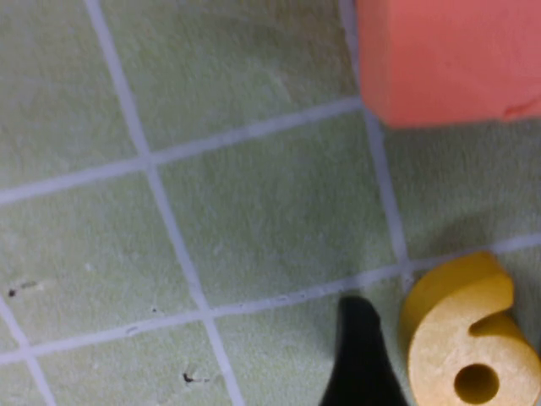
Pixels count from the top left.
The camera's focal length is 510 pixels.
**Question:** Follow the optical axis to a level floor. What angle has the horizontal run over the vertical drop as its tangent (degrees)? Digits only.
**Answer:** 18

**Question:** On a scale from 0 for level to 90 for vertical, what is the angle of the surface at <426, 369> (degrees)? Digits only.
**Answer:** 2

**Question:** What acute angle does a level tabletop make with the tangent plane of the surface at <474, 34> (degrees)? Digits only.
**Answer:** 1

